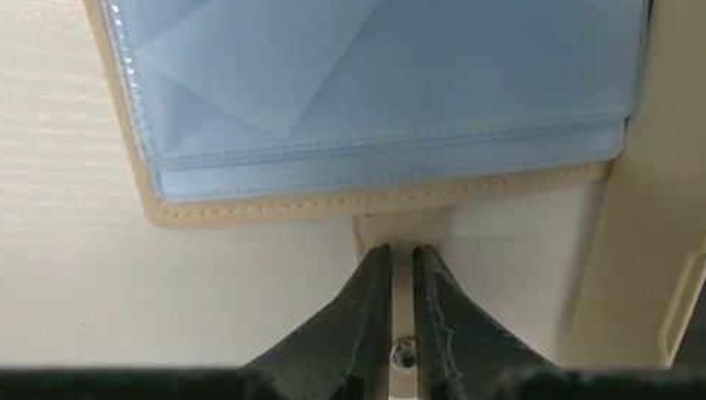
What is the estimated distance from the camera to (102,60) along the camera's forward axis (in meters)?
0.115

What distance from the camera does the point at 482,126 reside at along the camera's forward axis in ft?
0.395

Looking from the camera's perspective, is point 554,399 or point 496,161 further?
point 496,161

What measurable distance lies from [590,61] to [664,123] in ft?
0.060

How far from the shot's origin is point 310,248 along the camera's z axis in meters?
0.149

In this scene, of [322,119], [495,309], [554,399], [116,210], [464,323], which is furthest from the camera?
[495,309]

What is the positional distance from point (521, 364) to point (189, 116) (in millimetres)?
72

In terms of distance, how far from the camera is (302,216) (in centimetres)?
13.6

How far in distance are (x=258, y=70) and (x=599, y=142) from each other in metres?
0.069

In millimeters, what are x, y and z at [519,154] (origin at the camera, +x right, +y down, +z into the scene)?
(34, -9, 124)

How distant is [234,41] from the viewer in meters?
0.109

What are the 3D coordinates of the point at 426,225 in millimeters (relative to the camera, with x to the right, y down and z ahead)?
(18, 6, 145)

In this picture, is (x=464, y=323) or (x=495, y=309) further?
(x=495, y=309)

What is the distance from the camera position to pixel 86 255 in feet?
0.474

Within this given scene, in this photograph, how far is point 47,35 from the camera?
117 millimetres

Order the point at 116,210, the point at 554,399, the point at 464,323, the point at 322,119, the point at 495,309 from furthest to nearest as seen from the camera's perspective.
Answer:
the point at 495,309 > the point at 116,210 > the point at 322,119 > the point at 464,323 > the point at 554,399

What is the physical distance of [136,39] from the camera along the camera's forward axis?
0.355ft

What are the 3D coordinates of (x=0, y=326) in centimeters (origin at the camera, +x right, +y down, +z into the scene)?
(-8.2, 2.9, 15.3)

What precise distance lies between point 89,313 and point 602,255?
4.78 inches

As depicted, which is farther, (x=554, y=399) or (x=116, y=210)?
(x=116, y=210)

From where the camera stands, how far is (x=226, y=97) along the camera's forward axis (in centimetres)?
11.4

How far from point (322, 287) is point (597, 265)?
6.6cm
